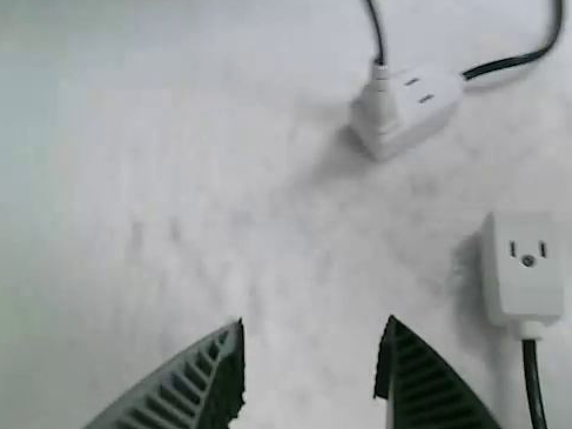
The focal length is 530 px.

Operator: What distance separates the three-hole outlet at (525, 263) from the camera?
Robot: 206 millimetres.
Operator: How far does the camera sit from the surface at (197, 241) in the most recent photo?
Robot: 237 millimetres.
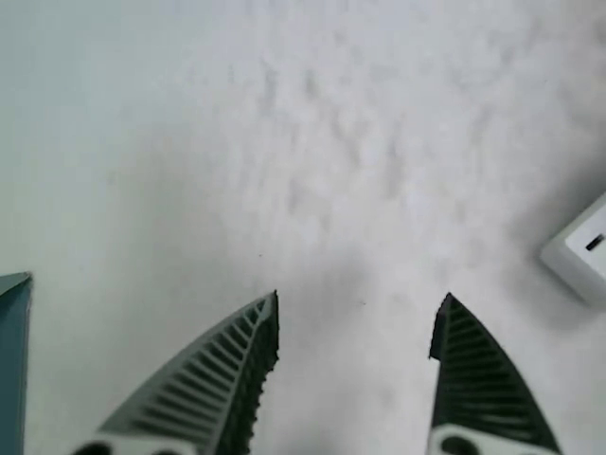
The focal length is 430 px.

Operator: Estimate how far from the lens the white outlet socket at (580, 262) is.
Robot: 132 millimetres.
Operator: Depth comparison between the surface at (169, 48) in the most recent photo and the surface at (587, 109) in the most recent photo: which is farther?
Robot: The surface at (169, 48) in the most recent photo.
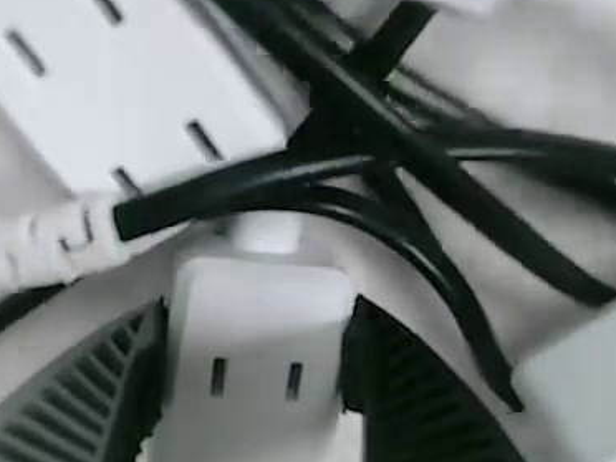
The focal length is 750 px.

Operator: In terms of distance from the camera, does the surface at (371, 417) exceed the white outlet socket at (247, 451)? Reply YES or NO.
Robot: NO.
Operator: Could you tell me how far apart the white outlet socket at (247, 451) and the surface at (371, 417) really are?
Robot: 30 millimetres.
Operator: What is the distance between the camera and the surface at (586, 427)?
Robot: 131 millimetres.
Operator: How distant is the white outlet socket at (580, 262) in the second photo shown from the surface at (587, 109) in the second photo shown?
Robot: 53 millimetres.
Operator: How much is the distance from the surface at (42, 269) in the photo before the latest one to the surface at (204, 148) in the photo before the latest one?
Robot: 88 millimetres.
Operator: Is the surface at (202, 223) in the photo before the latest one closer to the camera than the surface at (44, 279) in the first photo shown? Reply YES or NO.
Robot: YES.
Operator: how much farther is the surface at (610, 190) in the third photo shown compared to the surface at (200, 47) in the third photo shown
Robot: 33 millimetres.
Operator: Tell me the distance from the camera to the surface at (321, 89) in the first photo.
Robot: 255 millimetres.
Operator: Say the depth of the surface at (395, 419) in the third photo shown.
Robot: 103 millimetres.
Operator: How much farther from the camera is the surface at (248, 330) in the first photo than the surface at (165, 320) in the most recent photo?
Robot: 101 millimetres.
